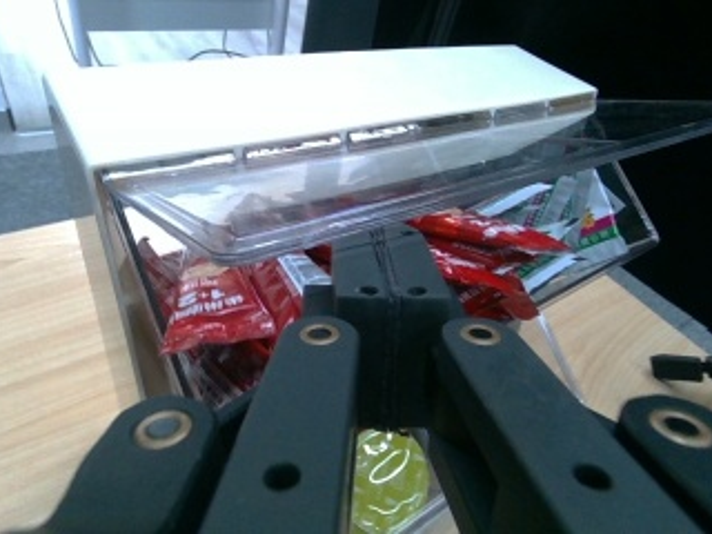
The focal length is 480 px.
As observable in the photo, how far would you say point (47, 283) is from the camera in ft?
1.31

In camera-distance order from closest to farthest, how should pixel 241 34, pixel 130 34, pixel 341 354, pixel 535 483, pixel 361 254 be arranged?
pixel 535 483 < pixel 341 354 < pixel 361 254 < pixel 130 34 < pixel 241 34

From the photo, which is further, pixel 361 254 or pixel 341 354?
pixel 361 254

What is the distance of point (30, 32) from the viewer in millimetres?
2033

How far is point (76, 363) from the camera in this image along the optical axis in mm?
354

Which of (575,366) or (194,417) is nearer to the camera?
(194,417)

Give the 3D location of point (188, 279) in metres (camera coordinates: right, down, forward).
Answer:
(-0.051, 0.004, 0.145)

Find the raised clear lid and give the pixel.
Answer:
(426,156)

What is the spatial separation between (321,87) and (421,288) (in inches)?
5.39

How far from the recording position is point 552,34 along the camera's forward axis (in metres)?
1.22

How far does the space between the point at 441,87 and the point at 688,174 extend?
1.15m

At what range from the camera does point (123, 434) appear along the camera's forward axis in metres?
0.06

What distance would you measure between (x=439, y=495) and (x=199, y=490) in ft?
0.79

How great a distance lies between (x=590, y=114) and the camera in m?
0.26

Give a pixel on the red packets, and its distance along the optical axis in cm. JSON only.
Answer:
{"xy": [214, 305], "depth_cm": 12.6}

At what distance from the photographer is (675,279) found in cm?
124.8

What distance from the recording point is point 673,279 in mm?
1251

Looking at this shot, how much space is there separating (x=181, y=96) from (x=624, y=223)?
239 mm

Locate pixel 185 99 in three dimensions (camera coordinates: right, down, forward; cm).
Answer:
(-6.1, -6.0, 17.0)
